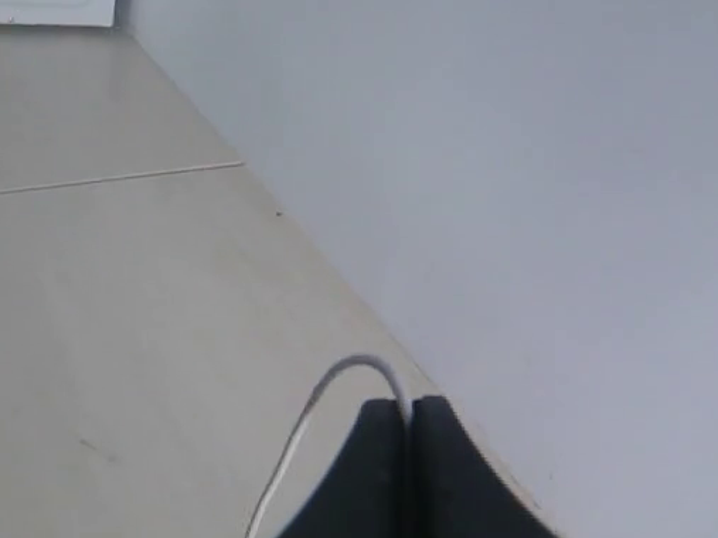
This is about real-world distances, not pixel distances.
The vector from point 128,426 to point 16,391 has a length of 105 mm.
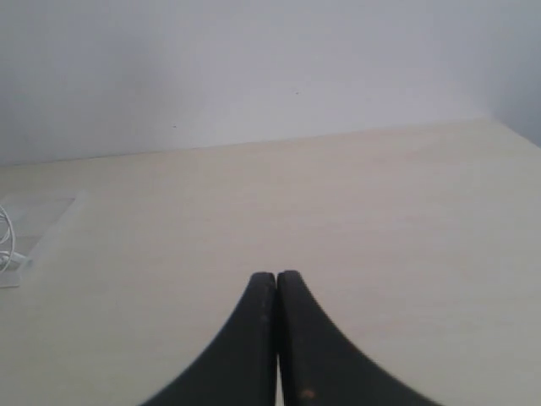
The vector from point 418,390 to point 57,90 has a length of 641 mm.
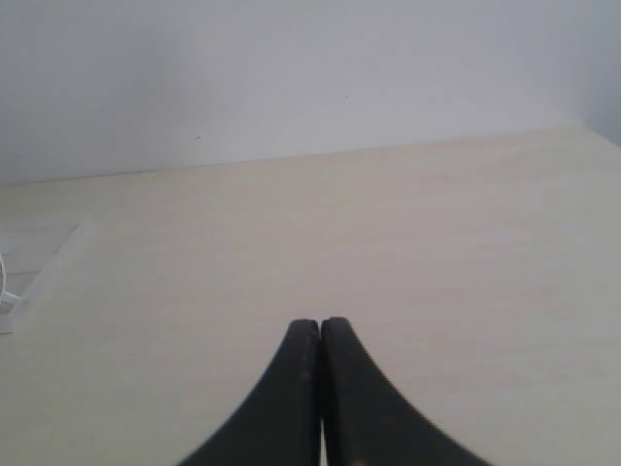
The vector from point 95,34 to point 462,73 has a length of 460 mm.
